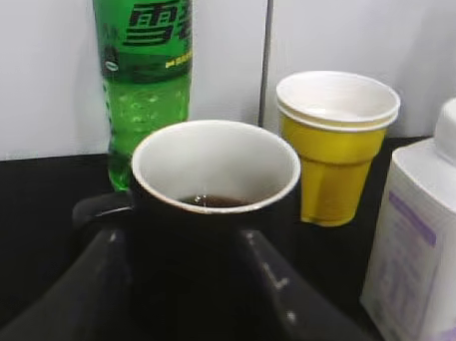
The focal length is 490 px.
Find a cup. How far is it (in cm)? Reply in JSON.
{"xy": [343, 148], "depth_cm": 28.1}
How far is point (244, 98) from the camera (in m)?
0.39
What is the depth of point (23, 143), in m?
0.39
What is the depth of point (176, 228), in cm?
19.6
